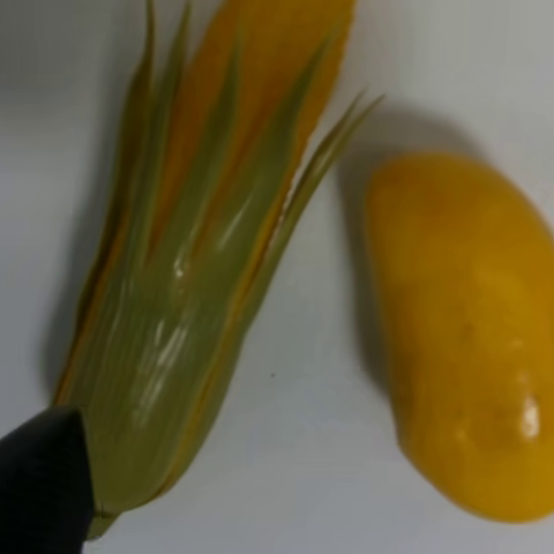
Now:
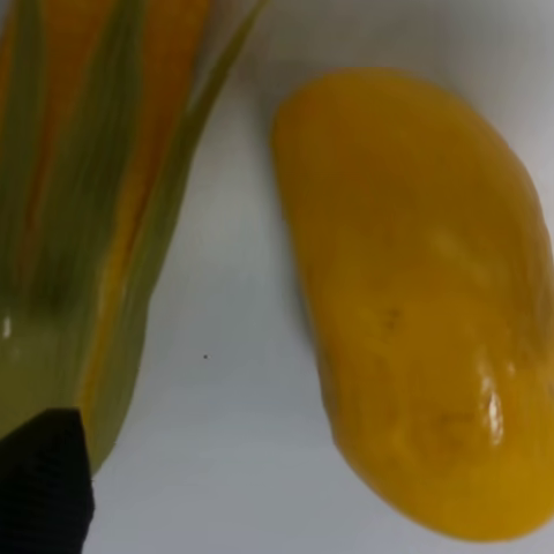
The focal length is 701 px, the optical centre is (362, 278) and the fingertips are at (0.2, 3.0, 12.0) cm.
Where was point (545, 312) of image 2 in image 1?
out of view
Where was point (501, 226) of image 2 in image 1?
[543, 265]
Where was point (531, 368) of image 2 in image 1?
out of view
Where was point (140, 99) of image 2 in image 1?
[289, 162]
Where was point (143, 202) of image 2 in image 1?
[267, 242]
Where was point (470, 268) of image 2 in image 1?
[520, 295]
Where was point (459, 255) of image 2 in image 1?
[515, 285]
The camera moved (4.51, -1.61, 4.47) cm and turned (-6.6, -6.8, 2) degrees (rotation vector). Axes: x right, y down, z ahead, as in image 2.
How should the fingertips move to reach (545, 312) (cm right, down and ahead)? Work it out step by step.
In image 1: out of view, so can't triangulate
Estimated depth ≈ 15.4 cm
Right of the camera = (x - centre x) · depth / focal length = (545 - 362) · 15.4 / 701 = 4.0 cm
Down from the camera = (y - centre y) · depth / focal length = (312 - 278) · 15.4 / 701 = 0.7 cm
Offset = (right, down, depth) - fingertips = (4.0, 0.7, 15.4) - (0.2, 3.0, 12.0) = (3.8, -2.3, 3.4) cm
Is that point where the fingertips would close? no
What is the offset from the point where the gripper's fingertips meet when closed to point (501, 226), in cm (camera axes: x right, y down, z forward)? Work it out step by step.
In image 1: (543, 265)
Lens distortion: small
Without the rotation = (543, 265) rotated by (6.6, 6.8, -2) degrees = (635, 173)
Shift in x = 635 - 501 = 134 px
Pixels from centre = 635 - 362 = 273 px
Depth = (focal length · move right - pixels from centre · move ahead) / shift = (701 · 4.51 - 273 · 4.47) / 134 = (3161.51 - 1220.31) / 134 = 1941.2 / 134 = 14.5 cm
Right of the camera = (x - centre x) · depth / focal length = (501 - 362) · 14.5 / 701 = 2.9 cm
Down from the camera = (y - centre y) · depth / focal length = (226 - 278) · 14.5 / 701 = -1.1 cm
Offset = (right, down, depth) - fingertips = (2.9, -1.1, 14.5) - (0.2, 3.0, 12.0) = (2.7, -4.1, 2.5) cm
Is that point where the fingertips would close? no
